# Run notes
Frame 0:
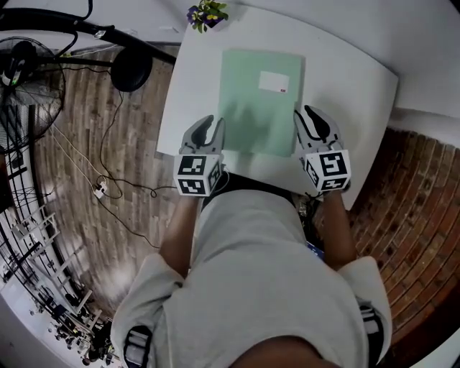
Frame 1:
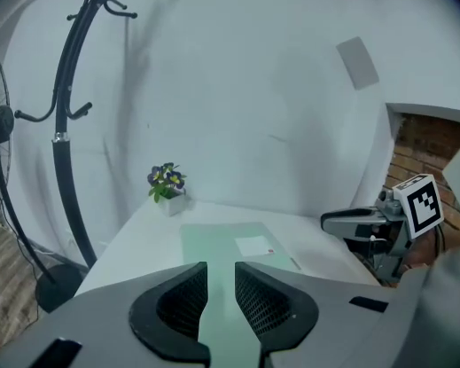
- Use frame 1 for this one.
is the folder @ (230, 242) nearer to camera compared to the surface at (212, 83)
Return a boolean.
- True
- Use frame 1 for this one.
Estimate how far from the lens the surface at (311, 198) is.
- 0.610 metres.
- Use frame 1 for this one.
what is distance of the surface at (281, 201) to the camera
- 0.586 metres.
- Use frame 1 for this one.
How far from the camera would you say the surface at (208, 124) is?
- 0.442 metres.
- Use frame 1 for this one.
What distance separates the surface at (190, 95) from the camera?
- 0.401 metres.
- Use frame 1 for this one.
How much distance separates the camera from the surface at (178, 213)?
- 0.401 metres.
